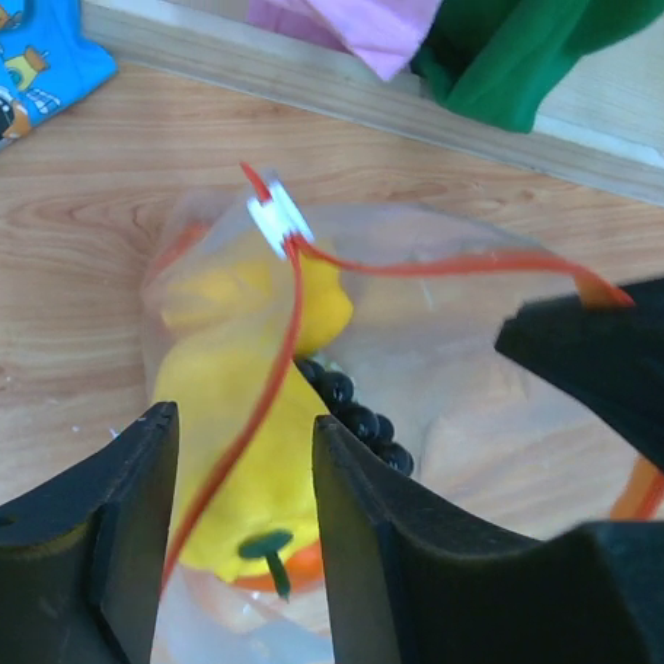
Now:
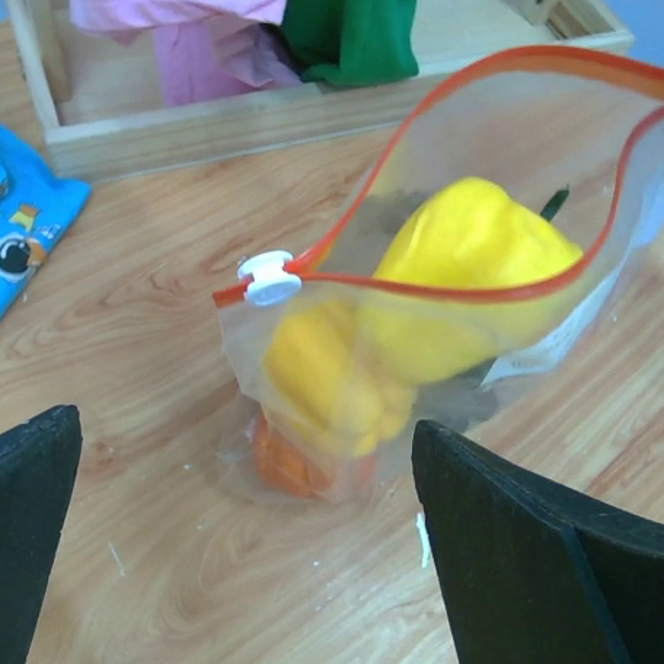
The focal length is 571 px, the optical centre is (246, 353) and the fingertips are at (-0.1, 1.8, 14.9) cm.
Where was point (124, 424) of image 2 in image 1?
[33, 358]
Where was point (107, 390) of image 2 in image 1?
[30, 314]
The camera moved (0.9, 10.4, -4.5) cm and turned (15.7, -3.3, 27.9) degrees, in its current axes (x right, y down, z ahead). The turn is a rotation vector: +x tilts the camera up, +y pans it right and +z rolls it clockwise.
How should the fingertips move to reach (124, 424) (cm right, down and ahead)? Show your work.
In image 1: (33, 358)
Lens distortion: small
With the camera's turn undone = (33, 358) rotated by (-15.7, 3.3, -27.9) degrees = (123, 609)
Shift in y = 609 − 424 = 185 px
Pixels from centre = 609 − 353 = 256 px
Depth = (focal length × move down − pixels from centre × move ahead) ÷ shift = (571 × 10.4 − 256 × (-4.5)) ÷ 185 = (5938.4 − (-1152)) ÷ 185 = 7090.4 ÷ 185 = 38.3 cm
Right of the camera = (x − centre x) × depth ÷ focal length = (124 − 246) × 38.3 ÷ 571 = -8.2 cm
Down from the camera = (y − centre y) × depth ÷ focal length = (424 − 353) × 38.3 ÷ 571 = 4.8 cm
From the fingertips = (right, down, depth) − fingertips = (-8.2, 4.8, 38.3) − (-0.1, 1.8, 14.9) = (-8.1, 3.0, 23.4) cm
Between the fingers? no
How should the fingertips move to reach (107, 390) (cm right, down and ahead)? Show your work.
In image 1: (30, 314)
Lens distortion: small
With the camera's turn undone = (30, 314) rotated by (-15.7, 3.3, -27.9) degrees = (103, 567)
Shift in y = 567 − 390 = 177 px
Pixels from centre = 567 − 353 = 214 px
Depth = (focal length × move down − pixels from centre × move ahead) ÷ shift = (571 × 10.4 − 214 × (-4.5)) ÷ 177 = (5938.4 − (-963)) ÷ 177 = 6901.4 ÷ 177 = 39.0 cm
Right of the camera = (x − centre x) × depth ÷ focal length = (107 − 246) × 39.0 ÷ 571 = -9.5 cm
Down from the camera = (y − centre y) × depth ÷ focal length = (390 − 353) × 39.0 ÷ 571 = 2.5 cm
From the fingertips = (right, down, depth) − fingertips = (-9.5, 2.5, 39.0) − (-0.1, 1.8, 14.9) = (-9.4, 0.7, 24.1) cm
Between the fingers? no
